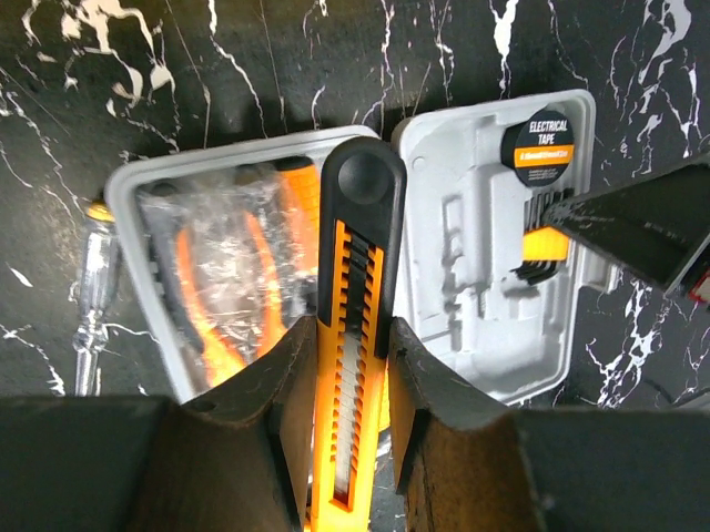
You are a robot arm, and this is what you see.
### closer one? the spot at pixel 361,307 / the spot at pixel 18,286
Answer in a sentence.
Of the spot at pixel 361,307 and the spot at pixel 18,286, the one in front from the camera's view is the spot at pixel 361,307.

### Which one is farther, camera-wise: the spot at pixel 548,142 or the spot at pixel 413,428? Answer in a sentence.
Of the spot at pixel 548,142 and the spot at pixel 413,428, the one farther from the camera is the spot at pixel 548,142.

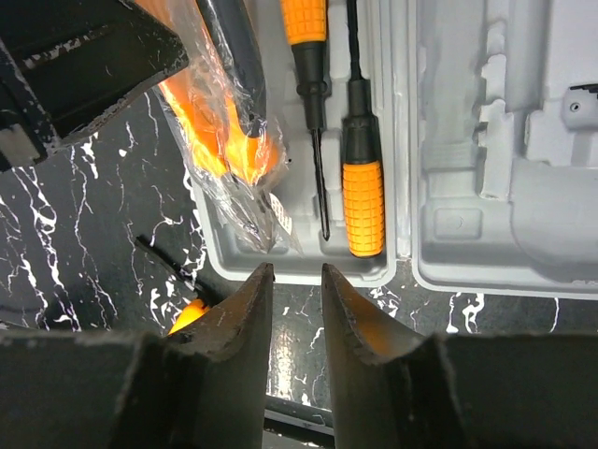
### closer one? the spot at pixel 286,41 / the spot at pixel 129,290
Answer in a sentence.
Of the spot at pixel 286,41 and the spot at pixel 129,290, the one in front from the camera's view is the spot at pixel 286,41.

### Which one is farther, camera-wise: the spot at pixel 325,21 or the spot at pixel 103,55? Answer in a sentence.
Of the spot at pixel 325,21 and the spot at pixel 103,55, the one farther from the camera is the spot at pixel 325,21.

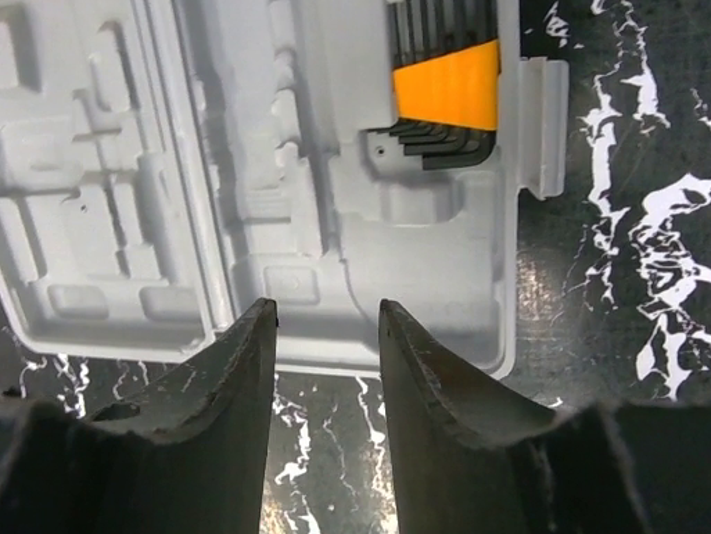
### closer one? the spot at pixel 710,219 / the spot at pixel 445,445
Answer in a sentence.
Of the spot at pixel 710,219 and the spot at pixel 445,445, the one in front from the camera's view is the spot at pixel 445,445.

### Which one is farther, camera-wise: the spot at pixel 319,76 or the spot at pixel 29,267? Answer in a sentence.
Of the spot at pixel 319,76 and the spot at pixel 29,267, the one farther from the camera is the spot at pixel 29,267.

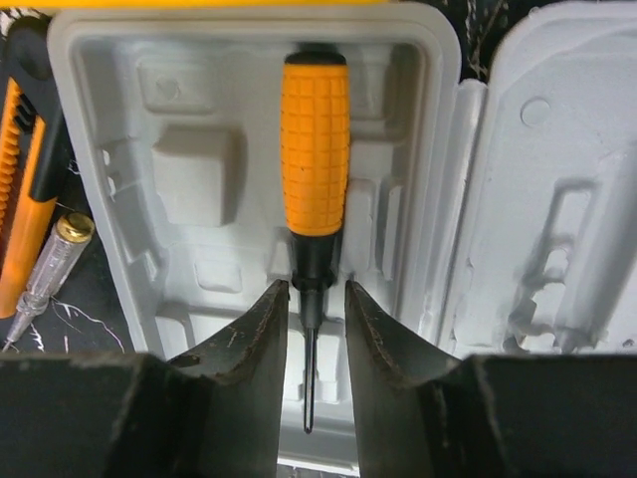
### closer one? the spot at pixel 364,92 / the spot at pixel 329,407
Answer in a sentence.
Of the spot at pixel 364,92 and the spot at pixel 329,407, the one in front from the camera's view is the spot at pixel 364,92.

